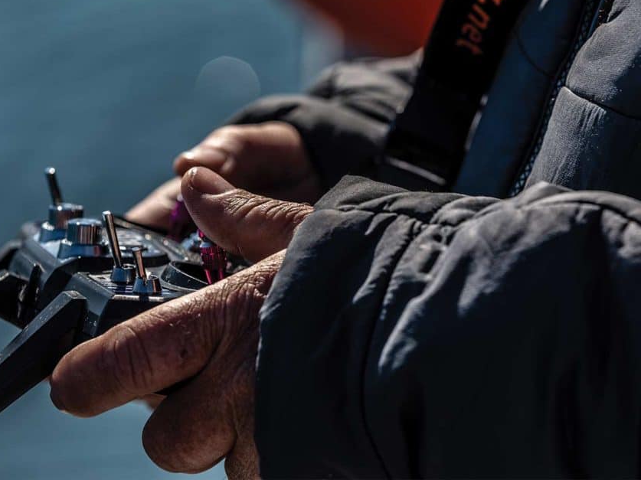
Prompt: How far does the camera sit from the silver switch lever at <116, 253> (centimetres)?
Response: 42.8 cm

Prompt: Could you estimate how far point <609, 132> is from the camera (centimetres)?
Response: 44.4 cm

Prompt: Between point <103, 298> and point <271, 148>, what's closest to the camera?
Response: point <103, 298>

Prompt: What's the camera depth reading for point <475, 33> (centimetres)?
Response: 57.1 cm

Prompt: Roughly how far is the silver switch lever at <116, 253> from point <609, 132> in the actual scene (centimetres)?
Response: 15.0 cm

